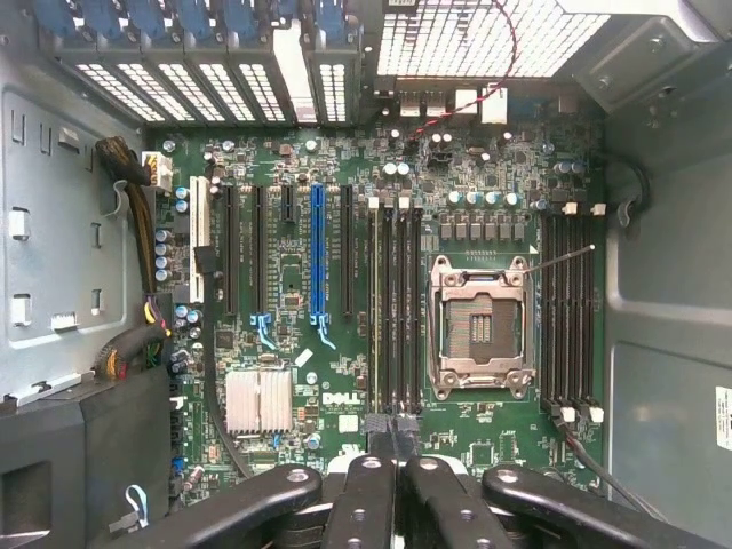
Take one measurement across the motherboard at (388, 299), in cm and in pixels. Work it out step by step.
Real size ≈ 30.4 cm
Edge pixels: (175, 308), (601, 292)
Size in pixels = √((601 − 175)² + (308 − 292)²) = 426 px
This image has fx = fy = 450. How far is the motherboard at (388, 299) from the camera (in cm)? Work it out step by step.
Depth = focal length × real size / size in pixels = 450 × 30.4 / 426 = 32.1 cm
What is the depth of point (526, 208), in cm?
32.4
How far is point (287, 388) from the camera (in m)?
0.312
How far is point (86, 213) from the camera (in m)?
0.248
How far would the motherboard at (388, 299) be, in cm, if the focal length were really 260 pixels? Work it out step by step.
Depth = focal length × real size / size in pixels = 260 × 30.4 / 426 = 18.6 cm
